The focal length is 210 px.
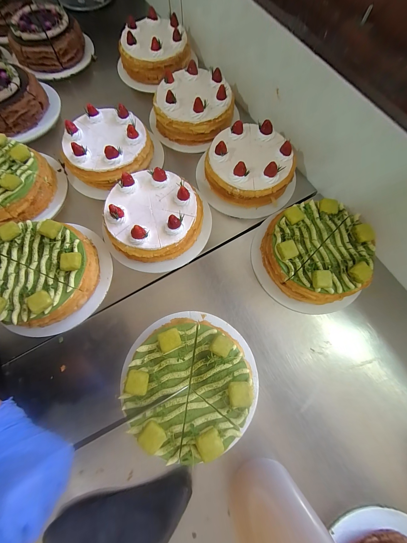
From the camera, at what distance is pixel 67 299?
1.084 feet

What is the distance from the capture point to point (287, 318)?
1.225 feet

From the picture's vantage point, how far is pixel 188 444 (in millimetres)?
265

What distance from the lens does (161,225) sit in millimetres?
360

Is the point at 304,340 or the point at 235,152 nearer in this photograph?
the point at 304,340

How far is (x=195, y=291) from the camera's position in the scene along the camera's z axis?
15.36 inches

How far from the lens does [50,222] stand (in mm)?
347

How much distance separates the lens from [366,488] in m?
0.303

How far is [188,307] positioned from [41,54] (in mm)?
724

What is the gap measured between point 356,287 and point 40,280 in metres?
0.496

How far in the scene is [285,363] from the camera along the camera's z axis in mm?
349

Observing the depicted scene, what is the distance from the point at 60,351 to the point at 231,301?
0.303 meters

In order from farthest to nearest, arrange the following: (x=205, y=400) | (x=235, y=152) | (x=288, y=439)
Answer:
(x=235, y=152)
(x=288, y=439)
(x=205, y=400)

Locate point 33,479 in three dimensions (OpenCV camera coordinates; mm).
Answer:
(-145, 177, 179)

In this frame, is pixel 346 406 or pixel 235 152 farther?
pixel 235 152

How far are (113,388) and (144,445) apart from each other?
0.359 feet

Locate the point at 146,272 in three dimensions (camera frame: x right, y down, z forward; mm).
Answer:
(-107, 2, 394)

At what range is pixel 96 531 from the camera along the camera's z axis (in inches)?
10.61

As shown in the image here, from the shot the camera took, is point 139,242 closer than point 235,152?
Yes

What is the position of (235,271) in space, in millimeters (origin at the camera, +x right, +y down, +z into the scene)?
(62, 0, 400)

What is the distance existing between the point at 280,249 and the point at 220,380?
0.709ft

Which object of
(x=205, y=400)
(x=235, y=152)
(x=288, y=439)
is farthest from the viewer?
(x=235, y=152)

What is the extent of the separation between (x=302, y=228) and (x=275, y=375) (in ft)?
0.813
